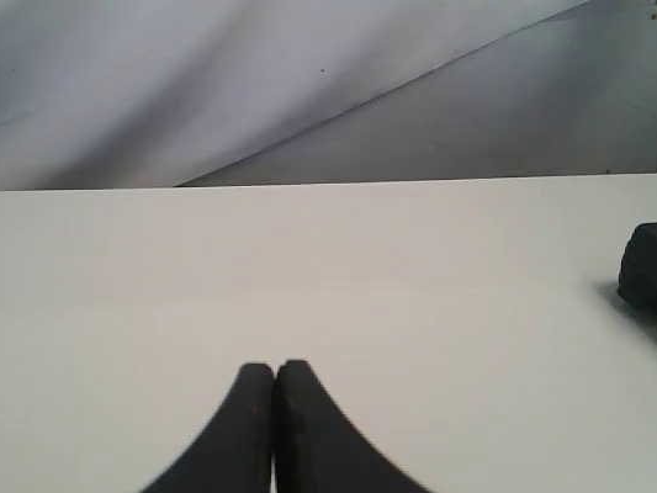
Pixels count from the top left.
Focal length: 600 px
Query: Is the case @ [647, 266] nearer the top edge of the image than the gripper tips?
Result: yes
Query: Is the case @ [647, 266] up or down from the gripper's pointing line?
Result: down
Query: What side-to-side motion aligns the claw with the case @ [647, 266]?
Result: 273 millimeters right
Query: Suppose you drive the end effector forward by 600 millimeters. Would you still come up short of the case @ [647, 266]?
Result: no
